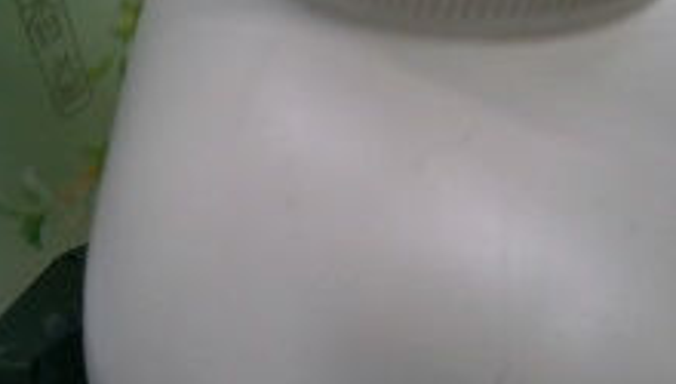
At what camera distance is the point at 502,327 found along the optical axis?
5.3 cm

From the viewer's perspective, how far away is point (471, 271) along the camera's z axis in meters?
0.054

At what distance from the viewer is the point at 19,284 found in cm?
10.5

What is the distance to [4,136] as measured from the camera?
10.1 cm

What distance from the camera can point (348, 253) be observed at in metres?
0.054

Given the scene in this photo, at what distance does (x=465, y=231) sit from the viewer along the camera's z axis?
5.5 cm

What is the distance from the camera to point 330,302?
5.3 centimetres

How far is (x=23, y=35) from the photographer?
94 millimetres

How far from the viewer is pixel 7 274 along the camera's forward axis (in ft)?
0.344
